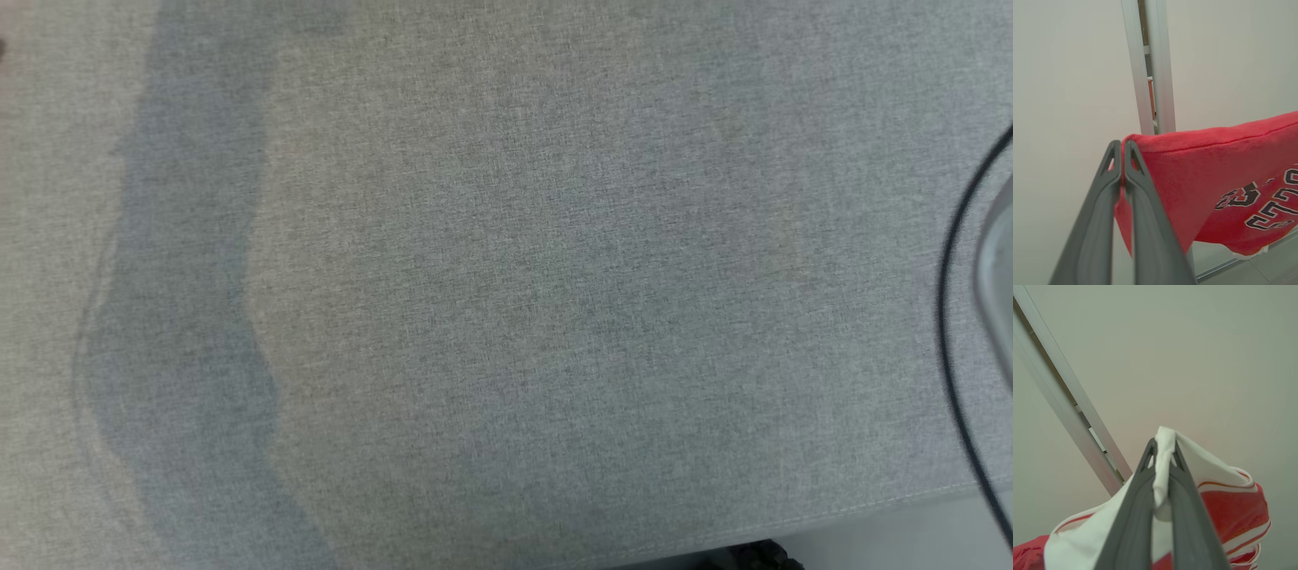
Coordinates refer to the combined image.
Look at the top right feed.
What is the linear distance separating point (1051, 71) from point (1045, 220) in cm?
30.1

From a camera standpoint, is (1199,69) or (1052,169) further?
(1199,69)

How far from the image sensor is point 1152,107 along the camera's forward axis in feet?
1.338

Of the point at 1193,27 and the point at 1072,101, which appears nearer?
the point at 1072,101

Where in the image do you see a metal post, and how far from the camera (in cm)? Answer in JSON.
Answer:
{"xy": [1157, 78], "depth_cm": 39.5}

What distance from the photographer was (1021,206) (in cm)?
34.3

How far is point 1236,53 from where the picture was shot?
449mm

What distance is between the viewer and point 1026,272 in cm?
38.6

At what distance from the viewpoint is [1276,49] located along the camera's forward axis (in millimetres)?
490

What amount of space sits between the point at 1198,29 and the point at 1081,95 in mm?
265

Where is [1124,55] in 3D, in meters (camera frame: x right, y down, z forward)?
(-0.056, -0.163, 0.350)

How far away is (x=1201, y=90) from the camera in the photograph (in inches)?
17.32

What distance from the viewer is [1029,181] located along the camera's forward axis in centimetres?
33.6

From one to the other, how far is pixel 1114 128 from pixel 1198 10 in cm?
28.2

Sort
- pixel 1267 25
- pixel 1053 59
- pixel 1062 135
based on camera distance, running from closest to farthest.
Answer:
pixel 1053 59 → pixel 1062 135 → pixel 1267 25

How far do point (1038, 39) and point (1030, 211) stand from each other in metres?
0.327

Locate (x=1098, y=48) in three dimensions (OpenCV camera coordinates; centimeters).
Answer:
(-10.0, -16.9, 32.7)

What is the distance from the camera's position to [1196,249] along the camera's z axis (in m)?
0.585
